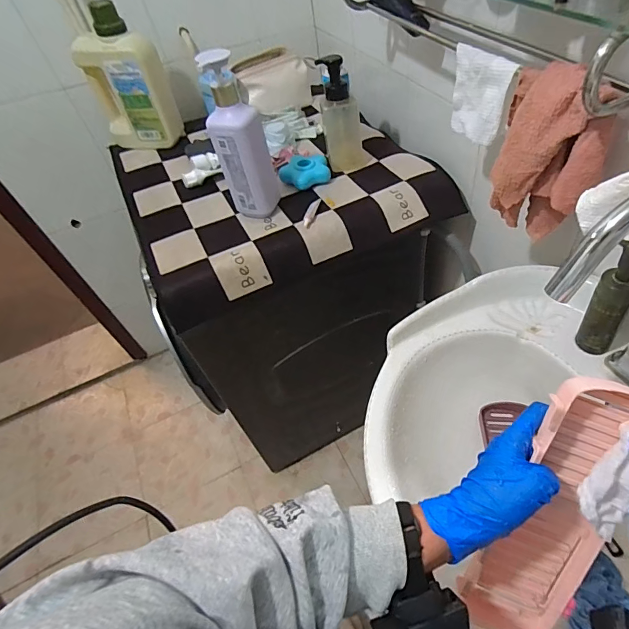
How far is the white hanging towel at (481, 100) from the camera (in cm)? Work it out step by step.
Edge pixels: (499, 55), (471, 141)
Real size ≈ 12.7 cm
Apparent size = √((499 - 471)² + (141 - 55)²) = 90 px
Focal length ≈ 410 px
Distance = focal length × real size / apparent size = 410 × 12.7 / 90 = 57.9 cm
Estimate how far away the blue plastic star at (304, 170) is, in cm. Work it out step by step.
Edge pixels: (278, 172), (331, 172)
Real size ≈ 10.8 cm
Apparent size = 331 - 278 = 53 px
Distance = focal length × real size / apparent size = 410 × 10.8 / 53 = 83.5 cm
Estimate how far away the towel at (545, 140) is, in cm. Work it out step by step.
Edge pixels: (580, 64), (529, 236)
Real size ≈ 23.0 cm
Apparent size = √((580 - 529)² + (236 - 64)²) = 179 px
Distance = focal length × real size / apparent size = 410 × 23.0 / 179 = 52.7 cm
